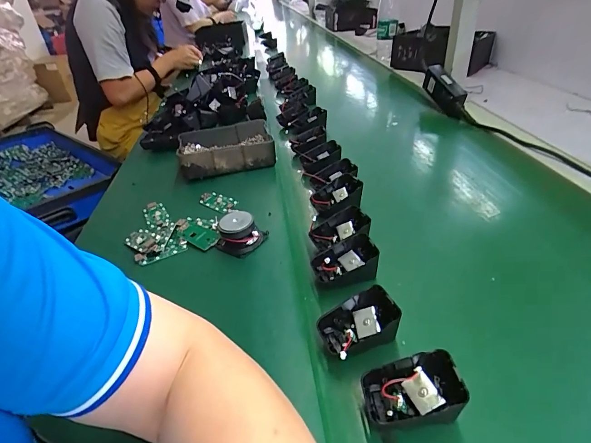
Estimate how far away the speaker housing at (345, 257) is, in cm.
39.0
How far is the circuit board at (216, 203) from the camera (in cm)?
55.0
